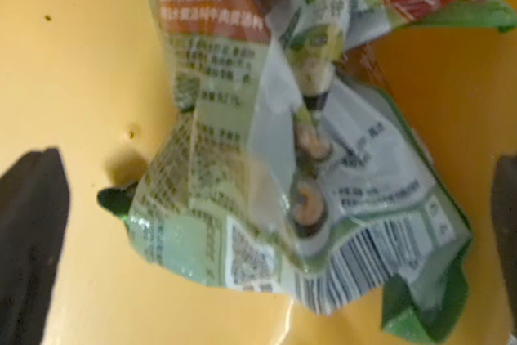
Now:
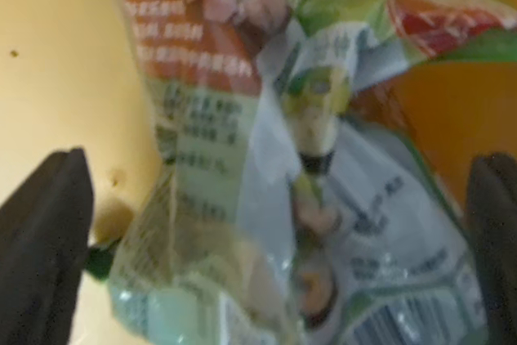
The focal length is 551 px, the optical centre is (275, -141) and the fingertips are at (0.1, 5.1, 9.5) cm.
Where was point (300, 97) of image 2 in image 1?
[301, 51]
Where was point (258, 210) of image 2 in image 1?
[266, 135]
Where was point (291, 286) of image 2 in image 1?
[290, 199]
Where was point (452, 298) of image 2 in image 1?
[422, 221]
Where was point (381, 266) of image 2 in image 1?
[364, 194]
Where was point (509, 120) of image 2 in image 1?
[473, 85]
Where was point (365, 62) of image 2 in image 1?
[355, 23]
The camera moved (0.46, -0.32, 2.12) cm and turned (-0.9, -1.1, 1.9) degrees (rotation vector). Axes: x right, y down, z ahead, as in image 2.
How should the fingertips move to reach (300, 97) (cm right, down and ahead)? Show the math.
Same point in image 1: (301, 51)
Lens distortion: small
Corrected for the turn = (301, 51) rotated by (0.9, 1.1, -1.9) degrees = (318, 40)
Disparity in y = 40 - 97 = -57 px
Pixels from centre = 40 - (-141) = 181 px
Depth = (focal length · move down - pixels from centre · move ahead) / disparity = (551 · (-0.32) - 181 · 2.12) / (-57) = (-176.32 - 383.72) / (-57) = -560.04 / (-57) = 9.8 cm
Right of the camera ≈ 0.4 cm
Down from the camera ≈ 4.0 cm
From the fingertips = (right, down, depth) - fingertips = (0.4, 4.0, 9.8) - (0.1, 5.1, 9.5) = (0.3, -1.1, 0.3) cm
Between the fingers? maybe
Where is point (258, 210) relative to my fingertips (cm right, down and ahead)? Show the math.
Same point in image 1: (266, 135)
Lens distortion: small
Corrected for the turn = (266, 135) rotated by (0.9, 1.1, -1.9) degrees = (286, 124)
Disparity in y = 124 - 210 = -86 px
Pixels from centre = 124 - (-141) = 265 px
Depth = (focal length · move down - pixels from centre · move ahead) / disparity = (551 · (-0.32) - 265 · 2.12) / (-86) = (-176.32 - 561.8) / (-86) = -738.12 / (-86) = 8.6 cm
Right of the camera ≈ -0.3 cm
Down from the camera ≈ 5.1 cm
From the fingertips = (right, down, depth) - fingertips = (-0.3, 5.1, 8.6) - (0.1, 5.1, 9.5) = (-0.4, 0.0, -0.9) cm
Between the fingers? yes
